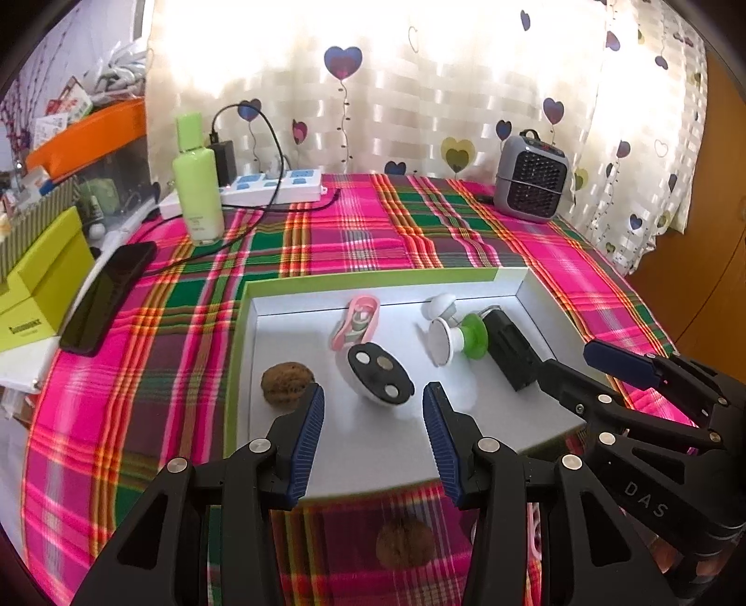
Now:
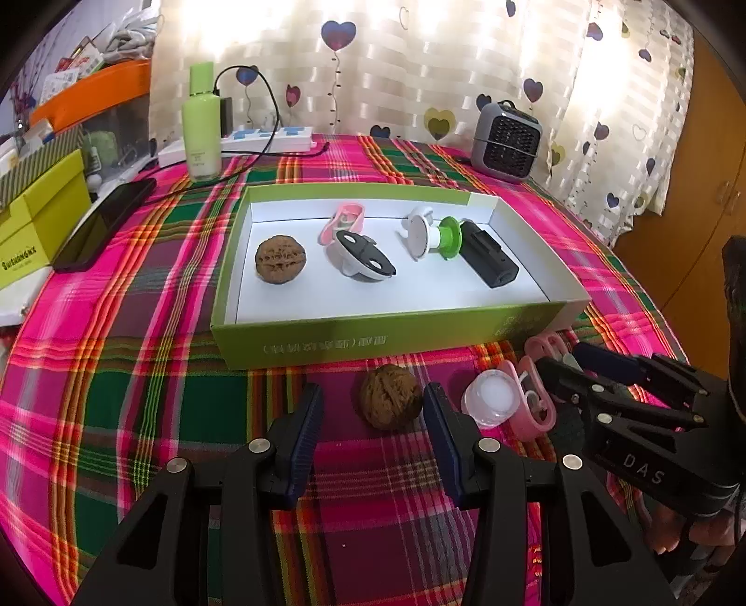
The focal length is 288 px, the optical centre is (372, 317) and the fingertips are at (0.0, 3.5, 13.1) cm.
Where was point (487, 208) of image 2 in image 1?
[515, 280]
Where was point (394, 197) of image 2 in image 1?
[412, 282]
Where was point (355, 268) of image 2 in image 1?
[370, 397]
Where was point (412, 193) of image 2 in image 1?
[432, 276]
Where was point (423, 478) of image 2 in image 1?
[428, 600]
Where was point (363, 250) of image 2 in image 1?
[378, 373]
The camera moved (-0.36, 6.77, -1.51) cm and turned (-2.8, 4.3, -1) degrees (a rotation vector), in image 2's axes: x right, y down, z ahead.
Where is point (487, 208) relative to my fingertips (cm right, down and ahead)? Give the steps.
In image 1: (515, 280)
Lens distortion: too large to triangulate
Depth by eye ≈ 26.1 cm
Right of the camera ≈ 11.7 cm
Down from the camera ≈ -11.1 cm
From the fingertips = (right, down, depth) − fingertips = (11.7, -11.1, 26.1) − (0.0, 3.5, 13.1) = (11.7, -14.6, 13.0) cm
If I closed now, would that point be between the fingertips? no
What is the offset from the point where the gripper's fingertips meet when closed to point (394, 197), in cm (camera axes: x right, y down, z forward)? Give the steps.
In image 1: (412, 282)
Lens distortion: too large to triangulate
Depth by eye ≈ 23.4 cm
Right of the camera ≈ 1.9 cm
Down from the camera ≈ -10.4 cm
From the fingertips = (right, down, depth) − fingertips = (1.9, -10.4, 23.4) − (0.0, 3.5, 13.1) = (1.9, -13.9, 10.3) cm
If I closed now, would that point be between the fingertips? no
